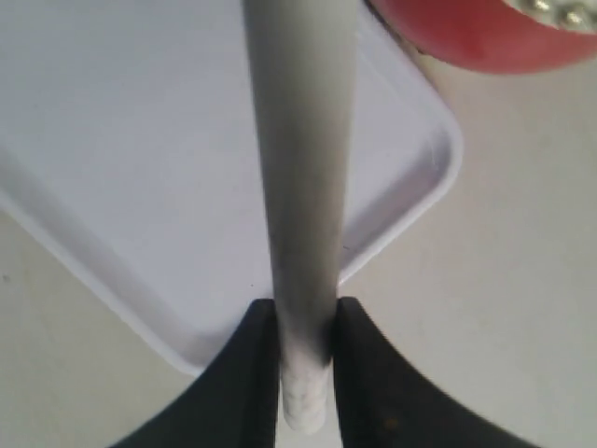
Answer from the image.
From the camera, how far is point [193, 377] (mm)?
Roughly 255 mm.
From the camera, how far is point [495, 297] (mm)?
Roughly 270 mm.
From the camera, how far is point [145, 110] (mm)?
Roughly 227 mm.
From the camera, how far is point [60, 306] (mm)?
Roughly 238 mm.
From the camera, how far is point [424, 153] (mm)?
Roughly 247 mm.
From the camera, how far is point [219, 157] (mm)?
Roughly 235 mm.
